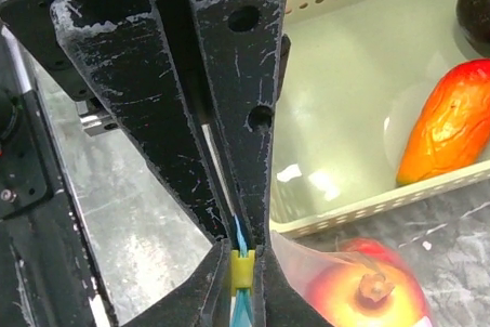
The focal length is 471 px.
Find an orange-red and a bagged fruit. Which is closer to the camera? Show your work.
Orange-red: pixel (454, 118), depth ≈ 34.1 cm
Bagged fruit: pixel (362, 297), depth ≈ 24.4 cm
Comparison: 24.4 < 34.1
Closer: bagged fruit
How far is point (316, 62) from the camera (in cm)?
42.1
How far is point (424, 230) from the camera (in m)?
0.37
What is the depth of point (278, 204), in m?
0.39
